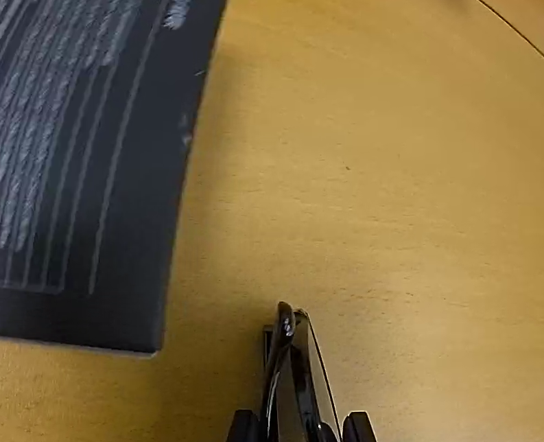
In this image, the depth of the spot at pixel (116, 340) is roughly 0.068m.
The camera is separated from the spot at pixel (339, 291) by 0.148m.
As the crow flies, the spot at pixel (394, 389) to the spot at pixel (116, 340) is 0.122m.
